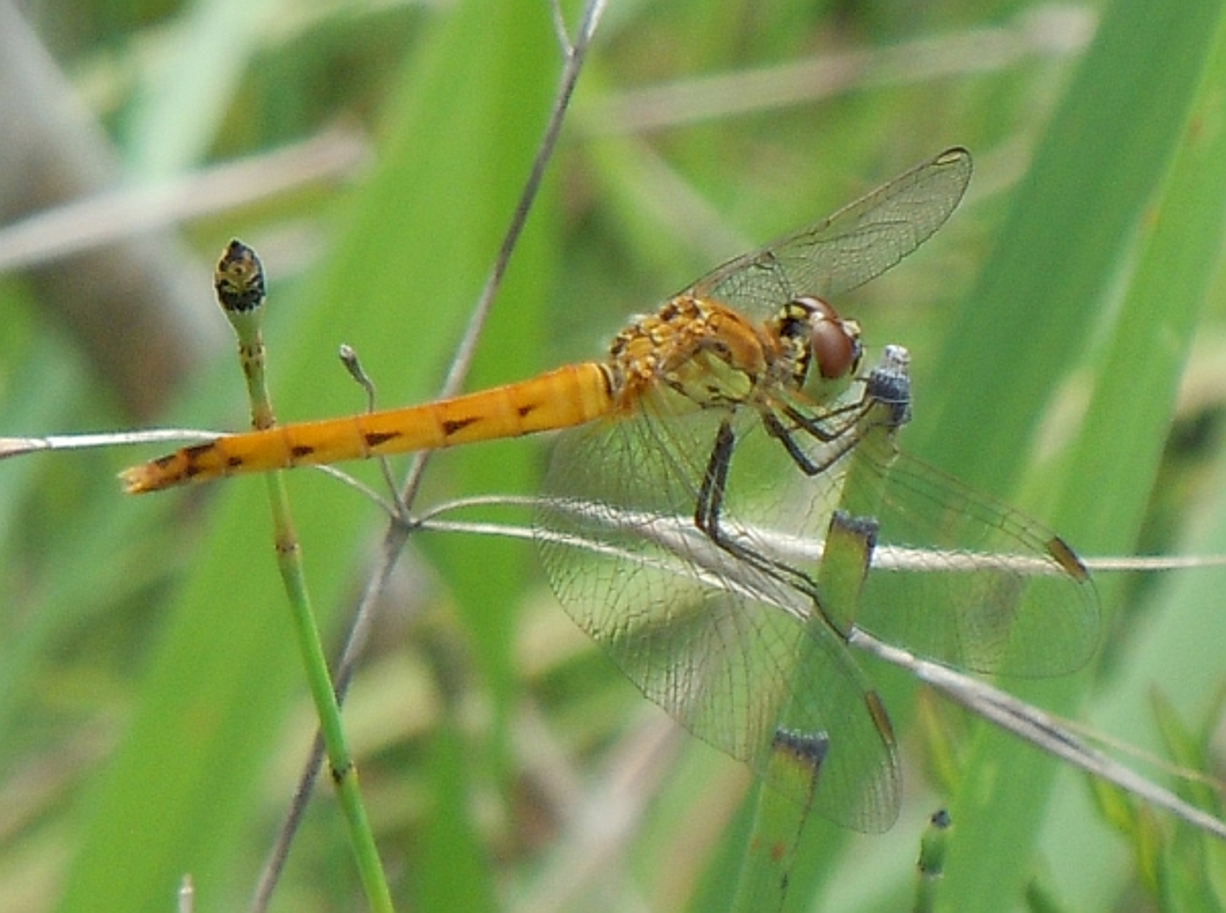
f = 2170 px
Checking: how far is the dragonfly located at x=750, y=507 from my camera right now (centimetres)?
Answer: 10.3
